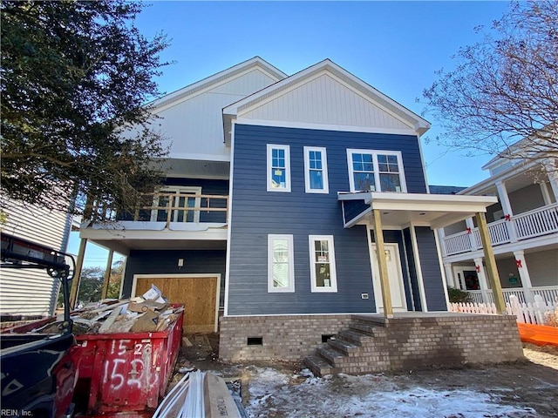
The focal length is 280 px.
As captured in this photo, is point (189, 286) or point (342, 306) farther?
point (189, 286)

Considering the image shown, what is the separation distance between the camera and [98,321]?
4430mm

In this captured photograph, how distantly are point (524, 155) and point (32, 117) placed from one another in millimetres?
9874

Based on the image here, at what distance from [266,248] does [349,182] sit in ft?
11.7

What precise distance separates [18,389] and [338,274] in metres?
7.33

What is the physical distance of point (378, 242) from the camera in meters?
6.98

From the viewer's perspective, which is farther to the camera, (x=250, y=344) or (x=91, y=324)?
(x=250, y=344)

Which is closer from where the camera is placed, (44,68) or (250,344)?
(44,68)

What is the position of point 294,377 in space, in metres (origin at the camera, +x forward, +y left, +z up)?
(5.80, -0.31, -3.47)

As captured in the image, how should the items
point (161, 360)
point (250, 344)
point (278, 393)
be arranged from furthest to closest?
point (250, 344)
point (278, 393)
point (161, 360)

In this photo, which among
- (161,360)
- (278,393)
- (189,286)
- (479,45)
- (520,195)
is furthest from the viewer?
(520,195)

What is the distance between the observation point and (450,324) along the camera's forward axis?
6566 millimetres

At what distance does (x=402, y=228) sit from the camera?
9.22m

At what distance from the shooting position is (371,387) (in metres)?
4.97

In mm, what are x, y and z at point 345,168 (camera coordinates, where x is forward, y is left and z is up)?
(9516, -2248, 1366)

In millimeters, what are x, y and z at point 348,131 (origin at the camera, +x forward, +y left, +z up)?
(9945, -2441, 2718)

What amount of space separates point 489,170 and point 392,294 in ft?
41.8

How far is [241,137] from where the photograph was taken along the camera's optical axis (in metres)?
9.24

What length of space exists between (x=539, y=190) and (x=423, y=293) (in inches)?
391

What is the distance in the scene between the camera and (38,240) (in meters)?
10.2

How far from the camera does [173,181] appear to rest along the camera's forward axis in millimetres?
11250

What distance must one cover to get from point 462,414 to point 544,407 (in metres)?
1.30

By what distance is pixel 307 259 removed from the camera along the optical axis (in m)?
8.32
